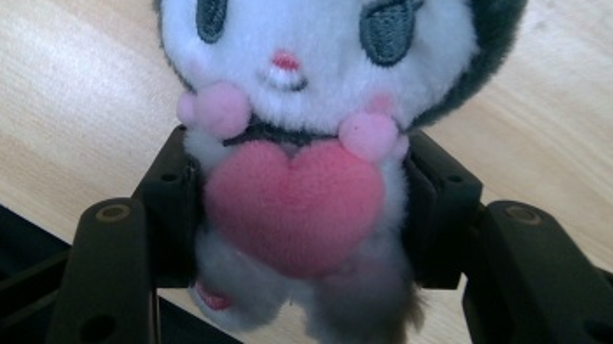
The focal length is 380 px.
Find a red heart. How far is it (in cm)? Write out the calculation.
Position in the image: (292, 208)
Opposite edges: (230, 157), (361, 242)
Span in pixels = sqrt((361 - 230)**2 + (242 - 157)**2) = 156 px
Real span ~ 3.1 cm
Depth = focal length * real span / span in pixels = 380 * 3.1 / 156 = 7.6 cm
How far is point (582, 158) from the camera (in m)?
0.151
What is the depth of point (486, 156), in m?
0.153
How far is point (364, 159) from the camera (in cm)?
7.5
